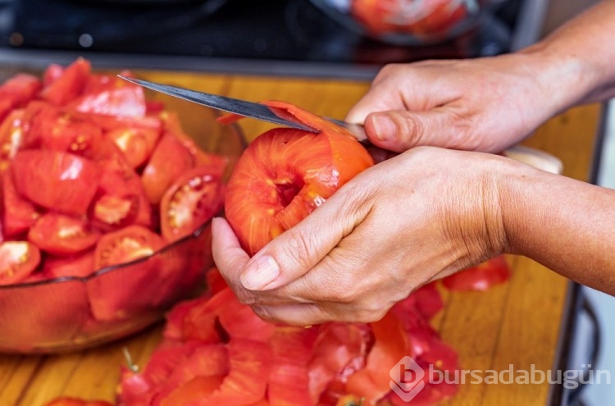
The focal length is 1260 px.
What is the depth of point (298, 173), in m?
0.642
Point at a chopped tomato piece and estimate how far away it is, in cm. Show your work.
Position in the image: (56, 180)
Opposite edges: (11, 166), (95, 191)
Apparent size = sqrt((95 - 11)**2 + (191 - 166)**2) = 88 px
Physical size ~ 5.0 cm
Depth = focal length * physical size / apparent size = 1260 * 5.0 / 88 = 71.6 cm
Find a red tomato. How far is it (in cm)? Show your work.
Position in the image: (289, 176)
Opposite edges: (231, 225), (344, 129)
Apparent size = sqrt((344 - 231)**2 + (225 - 129)**2) = 148 px
Physical size ~ 7.6 cm
Depth = focal length * physical size / apparent size = 1260 * 7.6 / 148 = 64.7 cm
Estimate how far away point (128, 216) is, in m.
0.746
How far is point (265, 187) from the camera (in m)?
0.651
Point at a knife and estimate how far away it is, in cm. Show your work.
Position in the image: (357, 130)
Opposite edges: (118, 75), (561, 166)
Apparent size = sqrt((561 - 118)**2 + (166 - 75)**2) = 452 px
Physical size ~ 23.4 cm
Depth = focal length * physical size / apparent size = 1260 * 23.4 / 452 = 65.2 cm
